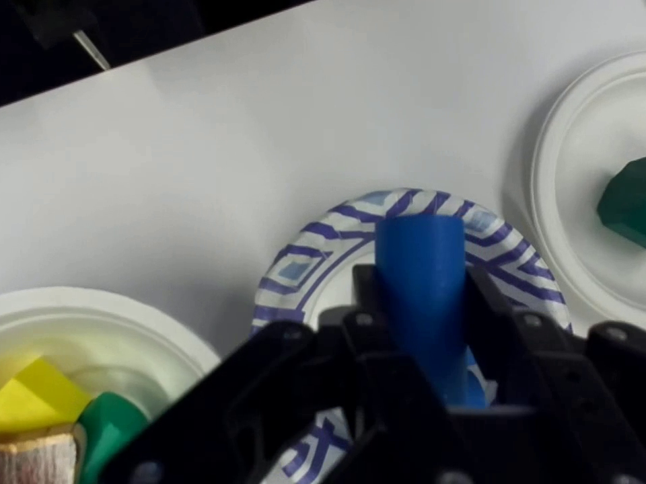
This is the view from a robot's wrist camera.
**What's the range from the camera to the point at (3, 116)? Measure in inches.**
I'd say 9.5 inches.

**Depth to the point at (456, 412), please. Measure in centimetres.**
Somewhere near 9.6 centimetres.

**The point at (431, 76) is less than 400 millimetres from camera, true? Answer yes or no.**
yes

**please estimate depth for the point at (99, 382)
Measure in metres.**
I'd estimate 0.237 metres.

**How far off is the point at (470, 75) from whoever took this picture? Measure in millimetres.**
I'd estimate 272 millimetres.

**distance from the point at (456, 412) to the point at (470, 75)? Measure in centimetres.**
~22.3 centimetres

